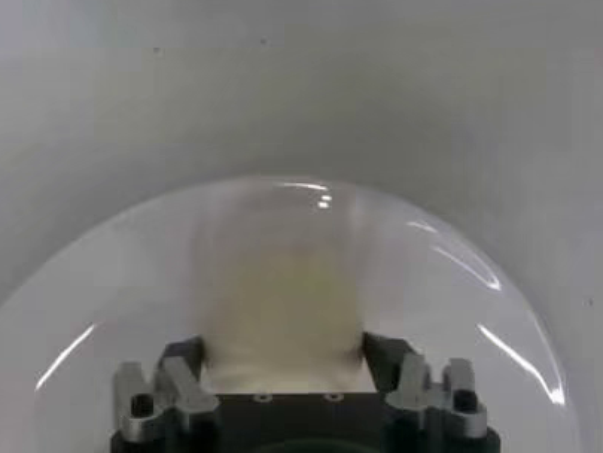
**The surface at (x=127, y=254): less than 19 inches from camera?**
Yes.

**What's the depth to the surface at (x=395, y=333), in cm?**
About 24.4 centimeters.

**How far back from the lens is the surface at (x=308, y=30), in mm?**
About 249 millimeters.

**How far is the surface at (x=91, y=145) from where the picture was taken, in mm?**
About 226 millimeters.

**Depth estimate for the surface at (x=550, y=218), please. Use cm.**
About 28.0 centimeters.

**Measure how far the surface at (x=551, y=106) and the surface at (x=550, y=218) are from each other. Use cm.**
About 6.1 centimeters.

